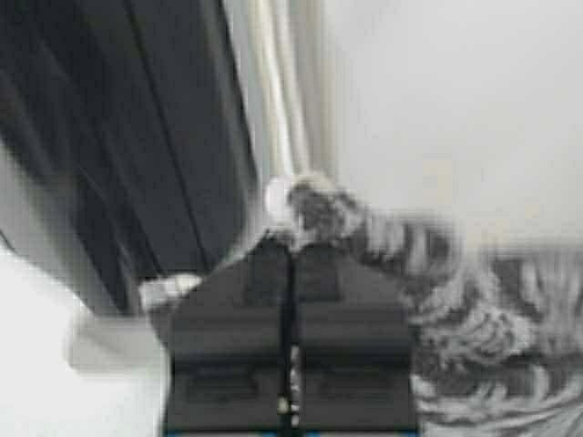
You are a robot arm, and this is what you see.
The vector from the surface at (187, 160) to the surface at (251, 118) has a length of 0.066 metres.
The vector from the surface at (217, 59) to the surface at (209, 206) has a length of 0.102 metres.
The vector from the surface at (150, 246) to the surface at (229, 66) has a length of 0.132 metres.
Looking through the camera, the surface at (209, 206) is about 0.414 metres away.
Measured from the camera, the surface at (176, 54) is 0.347 metres away.
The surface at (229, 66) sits 0.397 metres from the camera.
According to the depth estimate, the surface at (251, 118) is 0.422 metres from the camera.
